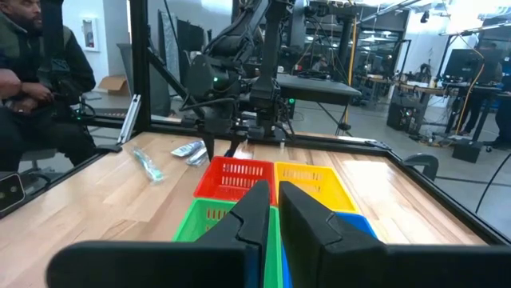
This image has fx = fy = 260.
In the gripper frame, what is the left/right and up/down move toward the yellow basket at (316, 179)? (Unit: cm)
10.5 right; 17.7 down
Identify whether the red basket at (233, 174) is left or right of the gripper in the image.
left
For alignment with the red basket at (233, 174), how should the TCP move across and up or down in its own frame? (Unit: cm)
5.1 left; 16.8 down
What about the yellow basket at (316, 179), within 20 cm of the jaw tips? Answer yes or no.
No.
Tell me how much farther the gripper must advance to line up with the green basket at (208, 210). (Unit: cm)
19.6
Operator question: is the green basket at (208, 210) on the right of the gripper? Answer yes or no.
No.
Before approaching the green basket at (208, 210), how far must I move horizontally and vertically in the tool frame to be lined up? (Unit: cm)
7.2 left; 14.6 down
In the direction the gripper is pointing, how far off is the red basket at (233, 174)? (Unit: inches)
13.5
